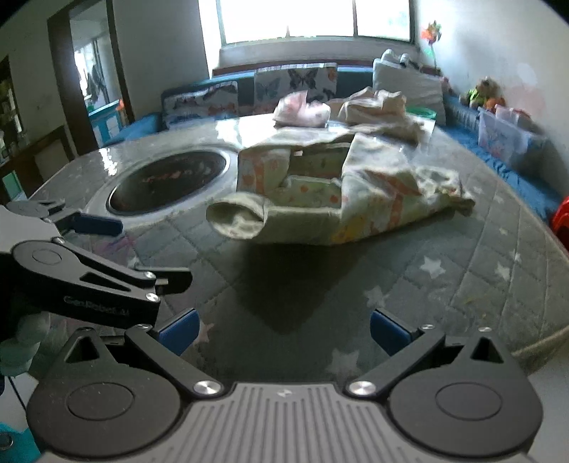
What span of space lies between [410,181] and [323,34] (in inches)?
110.66

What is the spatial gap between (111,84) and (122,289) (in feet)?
15.723

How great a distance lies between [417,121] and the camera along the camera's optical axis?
0.479 metres

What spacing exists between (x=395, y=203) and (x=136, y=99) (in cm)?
248.2

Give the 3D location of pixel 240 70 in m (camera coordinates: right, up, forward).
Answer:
(-0.379, 1.536, 1.922)

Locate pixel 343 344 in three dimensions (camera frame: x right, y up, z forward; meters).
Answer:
(0.042, -0.070, 0.178)

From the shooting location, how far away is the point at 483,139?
1.186m

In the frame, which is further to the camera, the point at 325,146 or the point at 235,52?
the point at 235,52

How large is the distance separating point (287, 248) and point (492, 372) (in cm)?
21.9

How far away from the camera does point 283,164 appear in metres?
0.313

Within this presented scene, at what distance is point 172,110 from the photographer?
1735mm

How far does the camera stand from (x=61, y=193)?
48.8cm

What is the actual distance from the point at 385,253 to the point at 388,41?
9.765 ft

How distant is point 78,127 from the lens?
198.8 cm

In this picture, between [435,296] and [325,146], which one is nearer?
[435,296]

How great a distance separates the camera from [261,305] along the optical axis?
0.691 feet

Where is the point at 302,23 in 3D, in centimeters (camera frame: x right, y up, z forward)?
(18.8, 231.0, 201.4)

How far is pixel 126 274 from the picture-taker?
12.7 cm

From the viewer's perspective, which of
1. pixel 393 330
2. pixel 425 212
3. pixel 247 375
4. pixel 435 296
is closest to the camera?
pixel 393 330

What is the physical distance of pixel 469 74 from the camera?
4.515ft

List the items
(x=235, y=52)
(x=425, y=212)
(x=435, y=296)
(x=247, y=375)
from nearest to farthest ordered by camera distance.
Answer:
(x=247, y=375) < (x=435, y=296) < (x=425, y=212) < (x=235, y=52)

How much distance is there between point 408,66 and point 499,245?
2125 millimetres

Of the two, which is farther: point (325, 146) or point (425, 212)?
point (325, 146)
